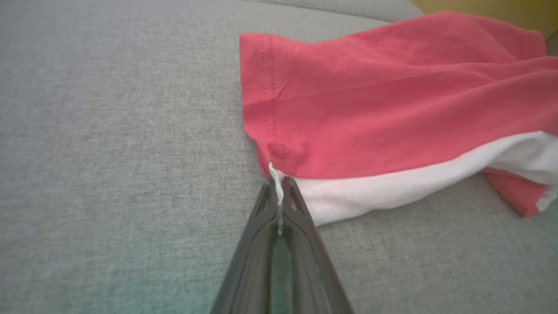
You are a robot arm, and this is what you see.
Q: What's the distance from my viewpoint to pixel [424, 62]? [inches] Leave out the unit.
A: 6.0
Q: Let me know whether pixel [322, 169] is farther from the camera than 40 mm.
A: yes
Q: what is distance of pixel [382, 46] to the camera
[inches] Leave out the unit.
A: 6.1
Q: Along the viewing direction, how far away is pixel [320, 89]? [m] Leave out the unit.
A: 0.122
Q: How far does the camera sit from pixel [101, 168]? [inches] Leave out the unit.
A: 3.7
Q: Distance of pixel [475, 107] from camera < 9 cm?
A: no
